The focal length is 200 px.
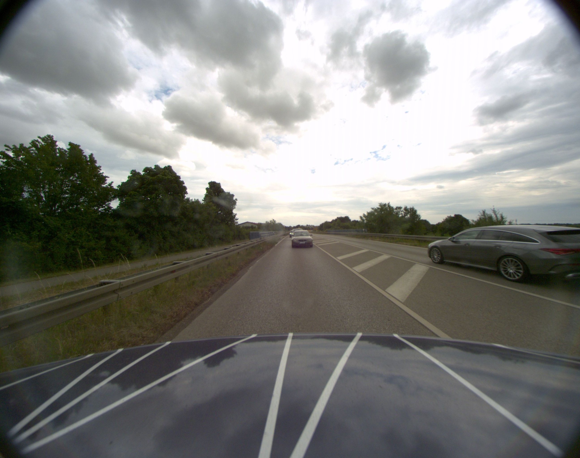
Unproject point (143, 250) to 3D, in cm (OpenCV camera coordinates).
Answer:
(-1057, 135, 1453)

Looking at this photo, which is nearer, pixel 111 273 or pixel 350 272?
pixel 350 272

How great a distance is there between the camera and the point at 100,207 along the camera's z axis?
48.0ft

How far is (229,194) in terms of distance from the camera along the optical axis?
2407 cm

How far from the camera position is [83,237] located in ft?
39.4

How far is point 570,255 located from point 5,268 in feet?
63.9

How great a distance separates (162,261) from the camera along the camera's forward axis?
13.0 meters

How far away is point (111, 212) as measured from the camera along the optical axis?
48.4 ft

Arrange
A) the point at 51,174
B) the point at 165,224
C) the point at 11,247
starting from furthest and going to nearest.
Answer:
the point at 165,224
the point at 51,174
the point at 11,247

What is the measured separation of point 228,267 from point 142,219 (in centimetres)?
1149

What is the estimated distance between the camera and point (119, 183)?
15.2 m

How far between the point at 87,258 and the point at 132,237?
2726mm

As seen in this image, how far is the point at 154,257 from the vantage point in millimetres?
16783

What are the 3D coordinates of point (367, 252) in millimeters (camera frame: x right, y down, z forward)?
(4925, 1356, 13097)

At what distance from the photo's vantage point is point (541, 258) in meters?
4.50

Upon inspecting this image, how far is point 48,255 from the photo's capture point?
10137 millimetres

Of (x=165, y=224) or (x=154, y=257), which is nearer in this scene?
(x=154, y=257)

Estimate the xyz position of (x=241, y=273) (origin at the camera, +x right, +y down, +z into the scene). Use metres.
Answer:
(-1.91, 1.60, 7.80)

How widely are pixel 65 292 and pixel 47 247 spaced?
6.13 metres

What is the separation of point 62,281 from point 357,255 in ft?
47.2

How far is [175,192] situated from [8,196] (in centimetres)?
797

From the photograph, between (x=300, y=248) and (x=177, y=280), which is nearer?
(x=177, y=280)

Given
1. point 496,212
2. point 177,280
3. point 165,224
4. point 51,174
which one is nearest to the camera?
point 177,280
